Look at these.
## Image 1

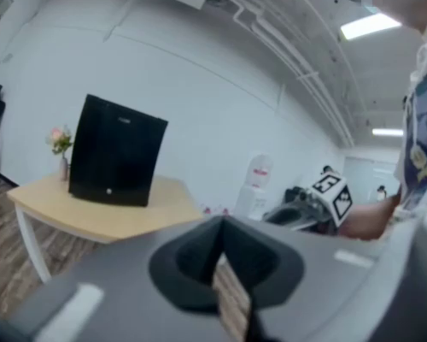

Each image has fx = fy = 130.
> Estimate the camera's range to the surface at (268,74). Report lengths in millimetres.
Looks like 1623 millimetres.
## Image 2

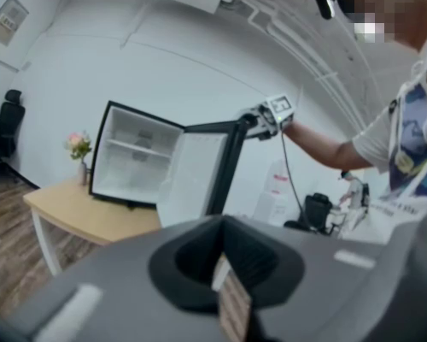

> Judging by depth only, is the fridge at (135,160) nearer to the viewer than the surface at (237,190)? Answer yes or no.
Yes.
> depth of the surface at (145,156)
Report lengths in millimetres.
It's roughly 746 millimetres from the lens.
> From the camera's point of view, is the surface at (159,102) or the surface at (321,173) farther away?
The surface at (321,173).
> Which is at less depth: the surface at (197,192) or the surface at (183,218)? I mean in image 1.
It looks like the surface at (183,218) is nearer.
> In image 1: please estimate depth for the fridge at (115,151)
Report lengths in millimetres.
Looks like 513 millimetres.
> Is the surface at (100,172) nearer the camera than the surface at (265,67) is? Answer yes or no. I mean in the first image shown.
Yes.
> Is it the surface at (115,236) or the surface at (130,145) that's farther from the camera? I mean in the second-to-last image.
I think the surface at (130,145).
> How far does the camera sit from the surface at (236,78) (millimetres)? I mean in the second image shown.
That's 1336 millimetres.
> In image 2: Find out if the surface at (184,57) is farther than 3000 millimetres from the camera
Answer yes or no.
No.
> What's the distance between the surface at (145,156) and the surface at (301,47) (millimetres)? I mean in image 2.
approx 2206 millimetres
